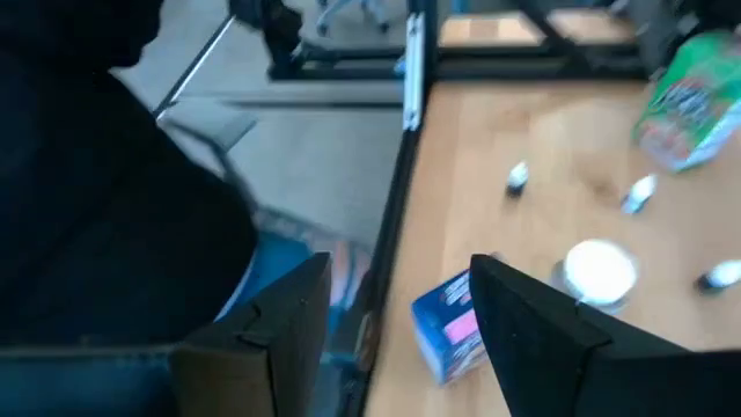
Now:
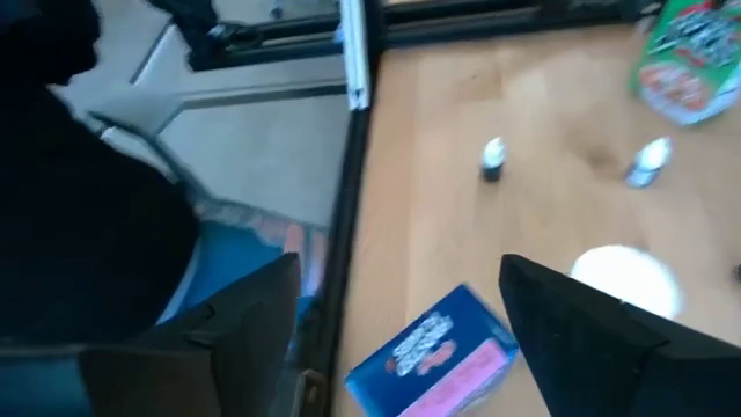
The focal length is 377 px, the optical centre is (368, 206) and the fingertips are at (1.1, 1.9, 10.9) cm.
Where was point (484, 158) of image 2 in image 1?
[510, 178]
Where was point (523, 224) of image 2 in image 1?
[536, 233]
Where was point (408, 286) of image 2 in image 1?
[442, 268]
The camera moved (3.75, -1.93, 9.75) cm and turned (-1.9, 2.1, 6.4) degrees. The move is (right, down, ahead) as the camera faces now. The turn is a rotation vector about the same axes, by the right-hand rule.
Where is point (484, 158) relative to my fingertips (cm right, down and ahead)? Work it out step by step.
In image 1: (510, 178)
Lens distortion: small
Corrected for the turn = (510, 178) rotated by (1.9, -2.1, -6.4) degrees = (490, 151)
Parallax in y = 151 - 158 = -7 px, too small to triangulate
Depth by eye: about 33.4 cm
Right of the camera = (x - centre x) * depth / focal length = (484 - 368) * 33.4 / 377 = 10.3 cm
Down from the camera = (y - centre y) * depth / focal length = (158 - 206) * 33.4 / 377 = -4.3 cm
Offset = (right, down, depth) - fingertips = (10.3, -4.3, 33.4) - (1.1, 1.9, 10.9) = (9.2, -6.2, 22.5) cm
If I closed now, would that point be between the fingertips? no
